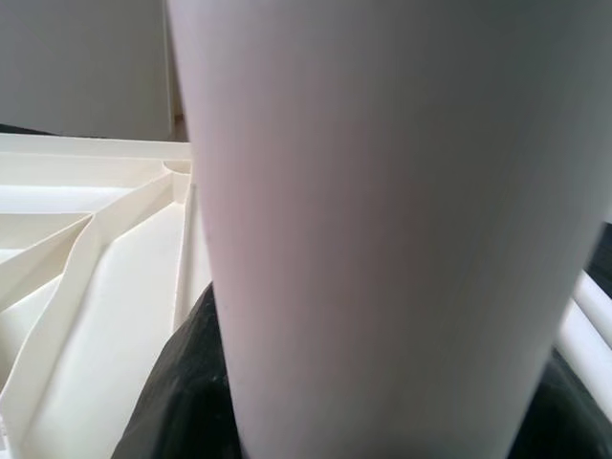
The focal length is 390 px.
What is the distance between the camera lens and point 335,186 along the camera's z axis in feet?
0.157

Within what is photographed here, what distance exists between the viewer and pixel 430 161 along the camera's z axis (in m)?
0.047

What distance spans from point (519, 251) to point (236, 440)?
0.052 metres

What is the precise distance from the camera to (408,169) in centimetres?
4.7

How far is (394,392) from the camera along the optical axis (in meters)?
0.059

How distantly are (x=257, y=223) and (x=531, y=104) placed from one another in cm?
3.6

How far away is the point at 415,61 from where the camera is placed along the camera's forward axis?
43 millimetres

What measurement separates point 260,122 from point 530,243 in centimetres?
3.9

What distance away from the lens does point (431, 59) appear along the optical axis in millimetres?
43

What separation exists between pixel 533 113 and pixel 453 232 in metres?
0.017

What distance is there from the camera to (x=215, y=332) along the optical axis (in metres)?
0.065

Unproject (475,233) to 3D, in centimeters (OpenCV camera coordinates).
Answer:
(2.2, 0.1, 5.0)

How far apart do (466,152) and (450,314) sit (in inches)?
0.89

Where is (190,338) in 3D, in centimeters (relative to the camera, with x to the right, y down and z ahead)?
(-1.9, 1.8, 6.3)

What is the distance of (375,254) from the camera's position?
5.1 centimetres

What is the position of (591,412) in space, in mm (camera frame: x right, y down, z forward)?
(44, 29, 60)

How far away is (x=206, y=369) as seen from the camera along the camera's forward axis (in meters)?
0.060
